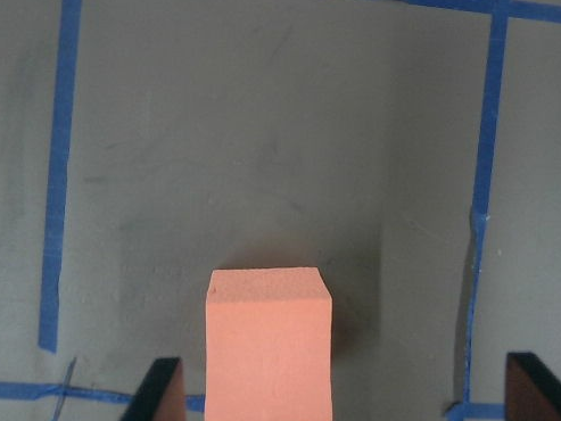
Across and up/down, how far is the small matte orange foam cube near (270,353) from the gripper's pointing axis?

left by 2.7 cm; down by 3.1 cm

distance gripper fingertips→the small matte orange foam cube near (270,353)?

8.7 cm

